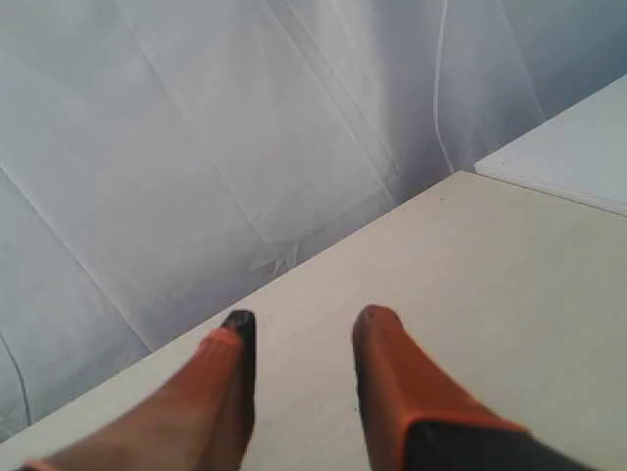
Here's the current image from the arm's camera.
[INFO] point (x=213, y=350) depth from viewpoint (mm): 92
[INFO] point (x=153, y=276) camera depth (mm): 756
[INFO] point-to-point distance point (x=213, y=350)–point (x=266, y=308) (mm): 563
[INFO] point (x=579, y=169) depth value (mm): 578
